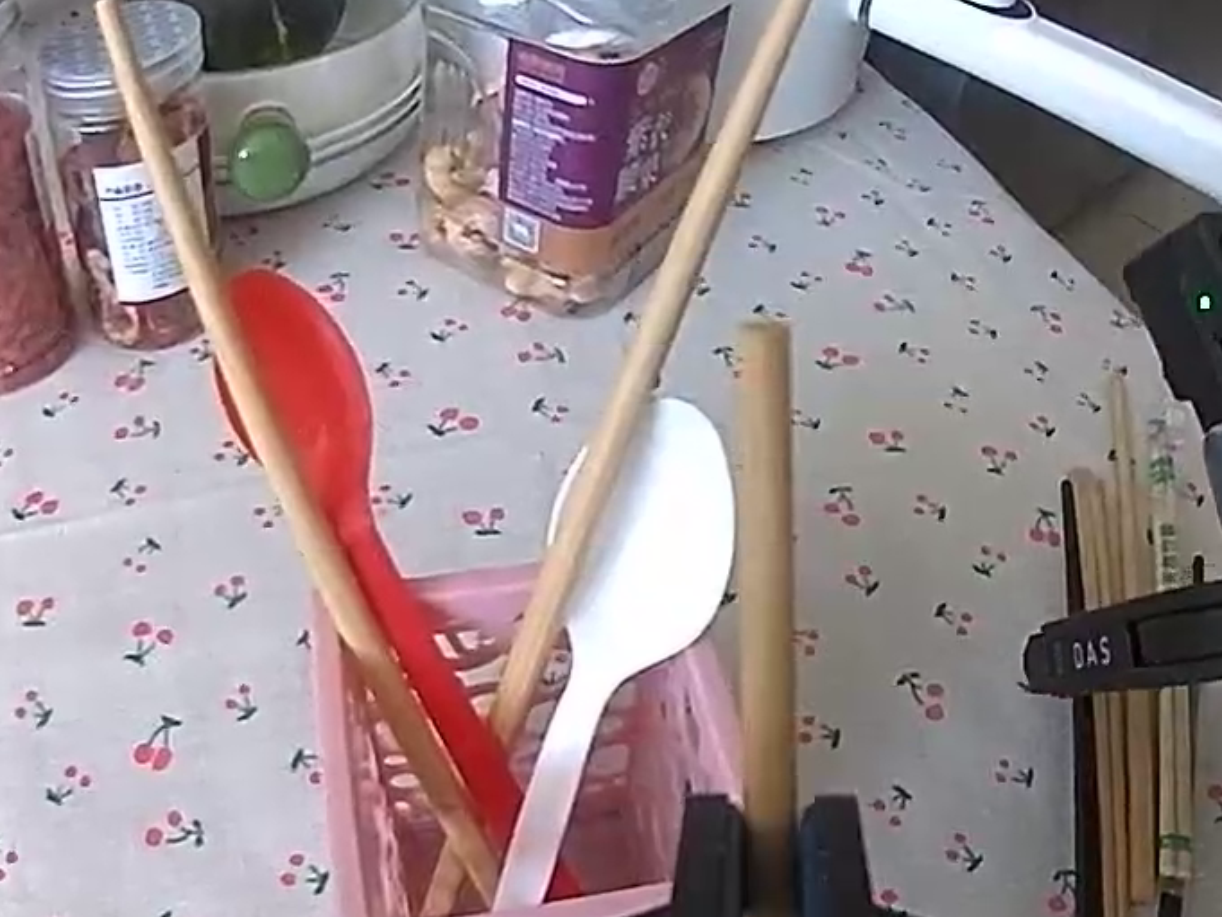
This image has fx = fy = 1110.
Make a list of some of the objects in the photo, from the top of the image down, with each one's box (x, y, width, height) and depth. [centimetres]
1. clear plastic jar: [39, 0, 175, 350], 34.2 cm
2. red plastic spoon: [228, 269, 296, 578], 18.4 cm
3. white plastic spoon: [492, 398, 244, 514], 20.4 cm

